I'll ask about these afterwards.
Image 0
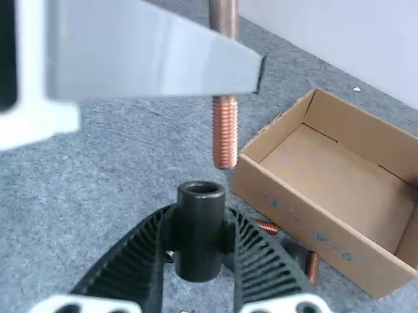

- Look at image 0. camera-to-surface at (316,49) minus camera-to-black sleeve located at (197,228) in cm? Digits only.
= 38.9
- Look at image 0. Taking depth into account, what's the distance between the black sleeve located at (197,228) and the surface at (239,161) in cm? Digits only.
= 14.8
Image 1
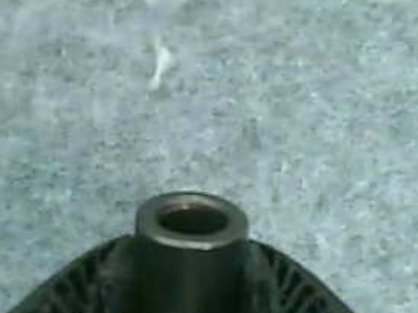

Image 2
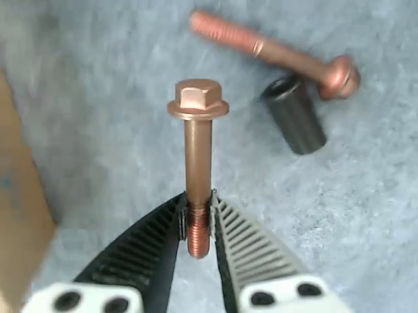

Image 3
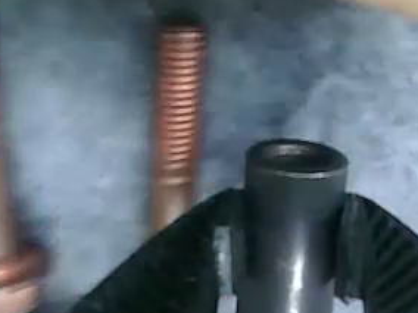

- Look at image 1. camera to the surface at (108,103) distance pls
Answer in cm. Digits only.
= 16.8
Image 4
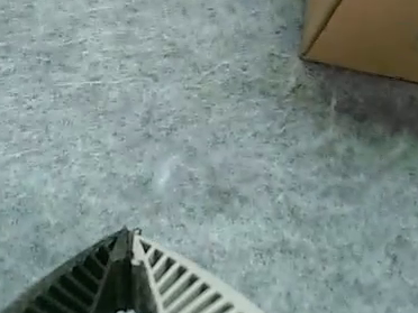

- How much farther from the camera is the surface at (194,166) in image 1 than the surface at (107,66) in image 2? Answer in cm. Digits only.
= 4.6
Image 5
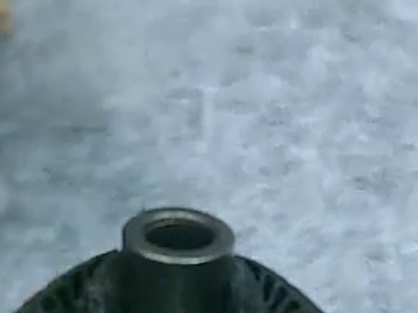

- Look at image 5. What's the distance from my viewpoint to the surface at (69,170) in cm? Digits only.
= 16.4
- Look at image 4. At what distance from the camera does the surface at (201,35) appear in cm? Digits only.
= 20.5
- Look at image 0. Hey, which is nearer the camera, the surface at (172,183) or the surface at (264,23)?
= surface at (172,183)
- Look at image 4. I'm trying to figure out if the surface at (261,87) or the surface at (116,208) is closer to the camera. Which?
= surface at (116,208)
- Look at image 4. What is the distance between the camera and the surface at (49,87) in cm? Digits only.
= 18.4
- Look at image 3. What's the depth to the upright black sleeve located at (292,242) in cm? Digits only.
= 11.3
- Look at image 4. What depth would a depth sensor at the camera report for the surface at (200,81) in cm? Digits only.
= 19.6
